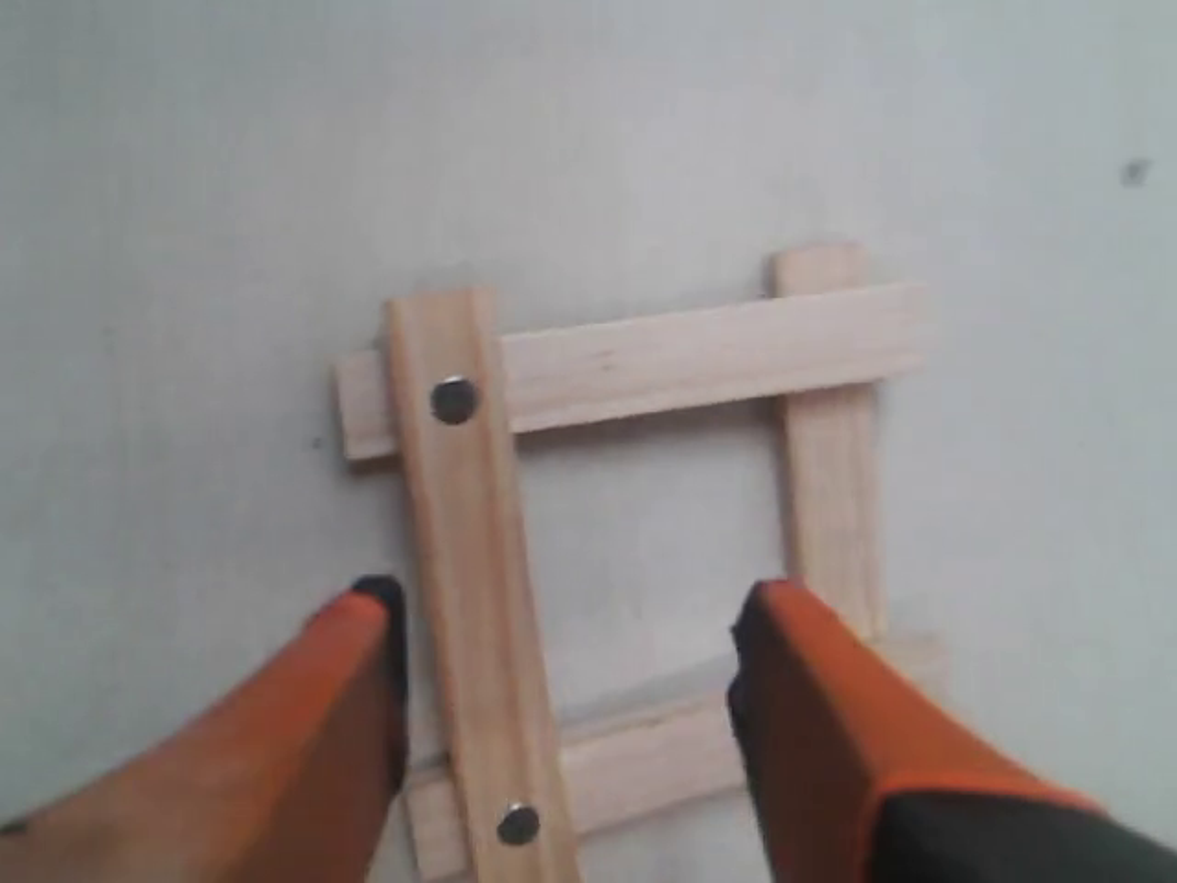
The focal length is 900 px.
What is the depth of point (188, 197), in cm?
13.7
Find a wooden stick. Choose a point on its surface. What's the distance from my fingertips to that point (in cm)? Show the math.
Where the fingertips would meet: at (582, 643), depth ~ 12.0 cm
Wooden stick: at (460, 449), depth ~ 14.6 cm
Ahead = object depth - fingertip depth = 14.6 - 12.0 = 2.6 cm
Right of the fingertips ~ -2.0 cm
Down from the fingertips ~ -2.4 cm
Straight-line distance = sqrt(ahead**2 + right**2 + down**2) = sqrt(2.6**2 + (-2.0)**2 + (-2.4)**2) = 4.1 cm
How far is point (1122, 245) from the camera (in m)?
0.201
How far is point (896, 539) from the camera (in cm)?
19.2
